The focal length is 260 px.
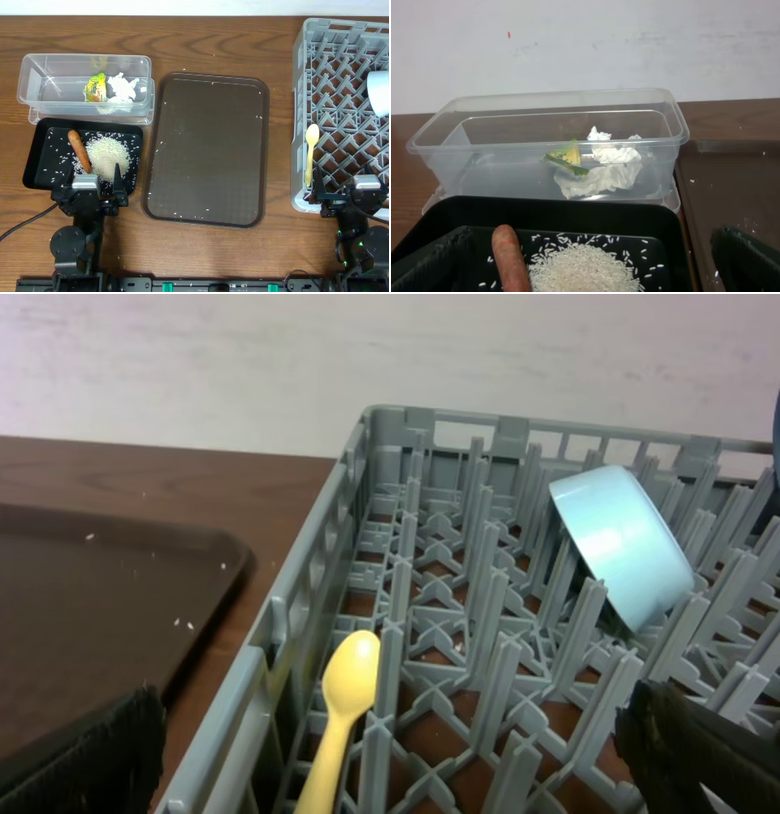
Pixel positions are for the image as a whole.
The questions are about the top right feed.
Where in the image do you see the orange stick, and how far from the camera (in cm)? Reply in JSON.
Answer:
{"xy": [509, 258], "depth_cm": 25.1}

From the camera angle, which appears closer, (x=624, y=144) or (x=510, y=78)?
(x=624, y=144)

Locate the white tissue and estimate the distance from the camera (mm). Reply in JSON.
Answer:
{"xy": [606, 166], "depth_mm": 295}

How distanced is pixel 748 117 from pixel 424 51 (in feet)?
2.287

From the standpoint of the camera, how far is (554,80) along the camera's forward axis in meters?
0.599

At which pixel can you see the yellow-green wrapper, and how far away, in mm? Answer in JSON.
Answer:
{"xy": [566, 155], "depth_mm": 289}

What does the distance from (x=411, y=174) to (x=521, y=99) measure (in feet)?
0.729

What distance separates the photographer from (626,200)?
13.02 inches

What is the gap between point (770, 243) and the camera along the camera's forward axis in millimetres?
268

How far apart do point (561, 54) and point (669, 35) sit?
229mm

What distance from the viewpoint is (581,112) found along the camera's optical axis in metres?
0.387

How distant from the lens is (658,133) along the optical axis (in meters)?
0.372

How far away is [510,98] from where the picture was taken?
0.389 meters

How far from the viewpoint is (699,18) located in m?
0.517

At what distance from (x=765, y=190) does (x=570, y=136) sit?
0.911 feet

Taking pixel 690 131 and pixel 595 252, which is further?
pixel 690 131

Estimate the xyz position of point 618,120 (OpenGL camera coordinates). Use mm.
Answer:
(49, 38, -389)

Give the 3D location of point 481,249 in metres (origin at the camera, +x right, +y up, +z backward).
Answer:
(-0.114, -0.114, -0.290)

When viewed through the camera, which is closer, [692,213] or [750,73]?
[692,213]

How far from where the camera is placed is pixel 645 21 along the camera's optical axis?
526 millimetres
